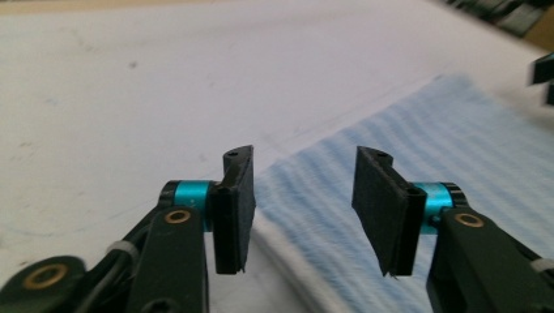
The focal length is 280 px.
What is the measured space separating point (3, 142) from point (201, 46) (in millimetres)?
152

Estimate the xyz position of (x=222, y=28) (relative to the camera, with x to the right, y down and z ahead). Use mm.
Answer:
(-53, -125, 274)

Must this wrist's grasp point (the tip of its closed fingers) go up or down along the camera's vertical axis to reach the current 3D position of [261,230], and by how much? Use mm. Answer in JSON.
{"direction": "down", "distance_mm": 28}

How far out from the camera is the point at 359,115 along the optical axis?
220 mm

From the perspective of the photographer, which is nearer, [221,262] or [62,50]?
[221,262]

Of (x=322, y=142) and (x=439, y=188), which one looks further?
(x=322, y=142)

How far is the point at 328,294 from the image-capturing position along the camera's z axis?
0.11m

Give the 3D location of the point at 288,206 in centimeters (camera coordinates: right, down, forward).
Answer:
(0.6, 2.6, 14.9)

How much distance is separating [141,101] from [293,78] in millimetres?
118

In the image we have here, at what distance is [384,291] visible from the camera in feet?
0.34

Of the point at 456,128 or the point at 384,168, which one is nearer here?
the point at 384,168

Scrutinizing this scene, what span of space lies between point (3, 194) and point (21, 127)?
1.74 inches

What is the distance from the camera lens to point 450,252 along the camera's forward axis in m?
0.06

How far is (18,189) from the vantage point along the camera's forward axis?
128mm

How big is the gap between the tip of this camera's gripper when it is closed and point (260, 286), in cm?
5.1

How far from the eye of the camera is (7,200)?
0.405 ft

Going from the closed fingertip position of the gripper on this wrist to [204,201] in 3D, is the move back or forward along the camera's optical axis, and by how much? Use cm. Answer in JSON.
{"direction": "back", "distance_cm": 3.7}

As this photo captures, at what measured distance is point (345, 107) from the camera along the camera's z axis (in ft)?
0.73

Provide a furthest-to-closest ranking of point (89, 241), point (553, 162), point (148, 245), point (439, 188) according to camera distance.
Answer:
1. point (553, 162)
2. point (89, 241)
3. point (439, 188)
4. point (148, 245)

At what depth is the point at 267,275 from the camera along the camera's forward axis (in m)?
0.12

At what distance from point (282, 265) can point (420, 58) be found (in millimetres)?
297

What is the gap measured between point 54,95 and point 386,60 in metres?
0.29

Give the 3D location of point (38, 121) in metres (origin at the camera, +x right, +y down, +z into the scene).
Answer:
(-0.132, -0.019, 0.155)

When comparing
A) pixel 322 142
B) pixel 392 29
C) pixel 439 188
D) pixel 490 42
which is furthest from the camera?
pixel 490 42

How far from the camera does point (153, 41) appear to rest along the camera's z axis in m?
0.23

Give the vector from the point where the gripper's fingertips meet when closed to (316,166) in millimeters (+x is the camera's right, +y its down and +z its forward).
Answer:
(15, -2, 60)

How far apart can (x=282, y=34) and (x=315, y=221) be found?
0.21 meters
